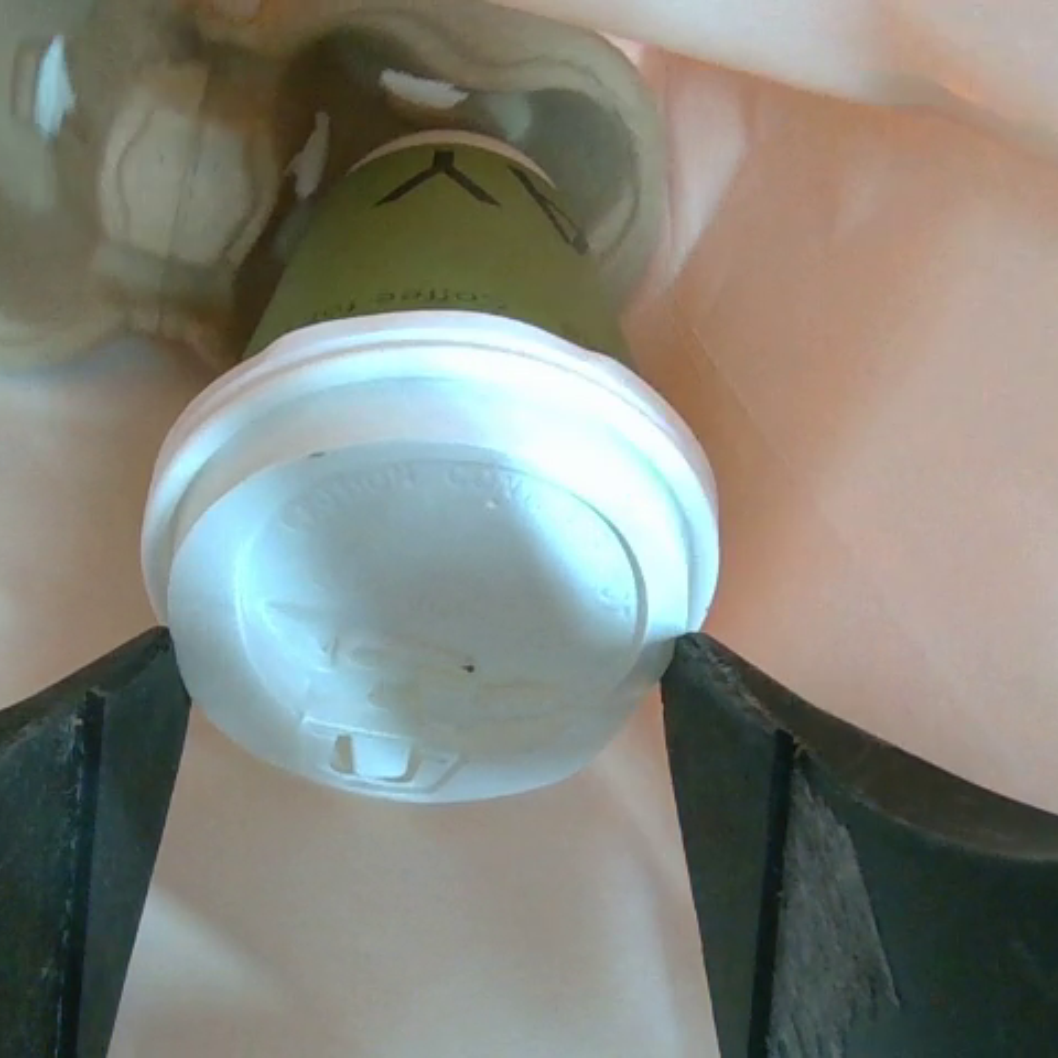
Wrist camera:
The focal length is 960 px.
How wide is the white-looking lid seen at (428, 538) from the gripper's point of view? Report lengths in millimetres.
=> 81
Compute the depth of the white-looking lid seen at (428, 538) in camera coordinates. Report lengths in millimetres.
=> 125
